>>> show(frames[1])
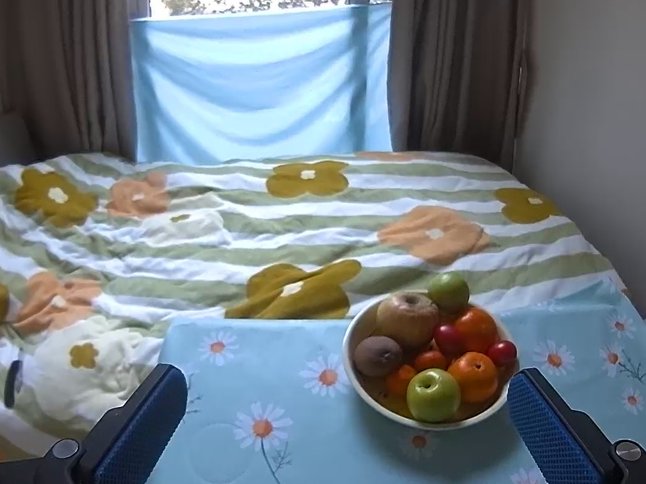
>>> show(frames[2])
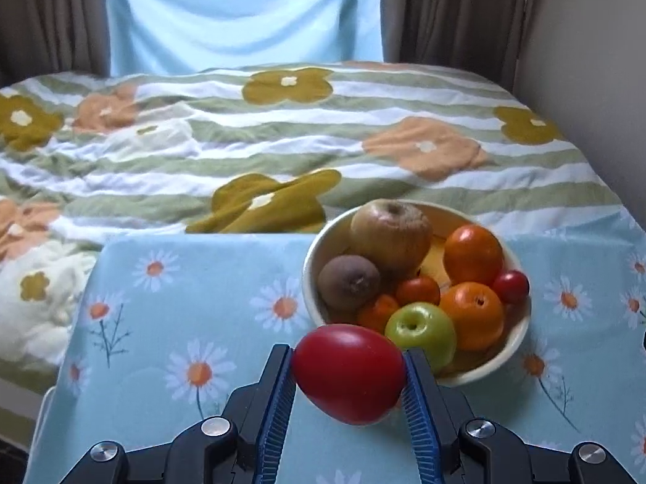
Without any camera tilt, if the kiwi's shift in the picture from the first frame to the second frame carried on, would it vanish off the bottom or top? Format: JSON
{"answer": "top"}
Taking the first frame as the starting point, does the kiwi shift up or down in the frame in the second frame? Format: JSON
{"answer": "up"}
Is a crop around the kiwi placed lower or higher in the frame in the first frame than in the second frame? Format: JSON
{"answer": "lower"}
